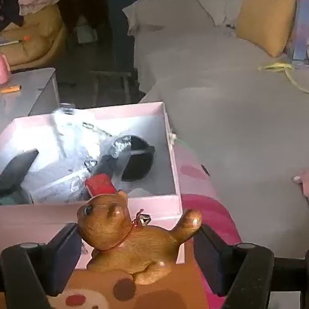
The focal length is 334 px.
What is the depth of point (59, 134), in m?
0.415
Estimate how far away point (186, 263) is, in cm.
25.9
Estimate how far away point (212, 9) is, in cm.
195.9
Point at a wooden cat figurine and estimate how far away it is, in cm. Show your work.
Pixel: (137, 237)
Opposite edges: (76, 215), (178, 254)
Apparent span = √((178 - 76)² + (254 - 215)²) = 109 px
Physical span ≈ 4.3 cm
Depth = focal length × physical span / apparent span = 334 × 4.3 / 109 = 13.2 cm
